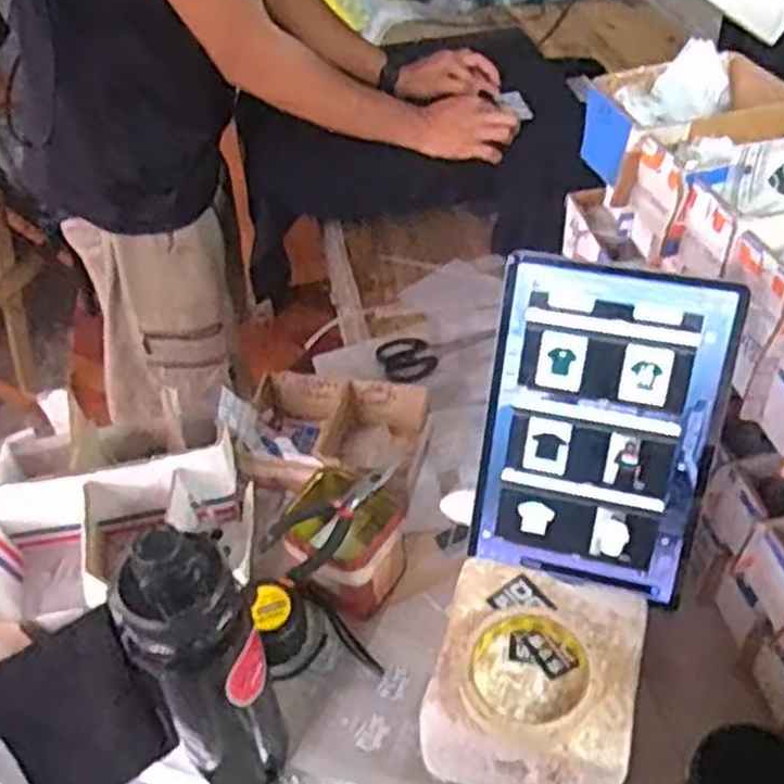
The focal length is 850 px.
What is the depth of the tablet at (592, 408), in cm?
61.5
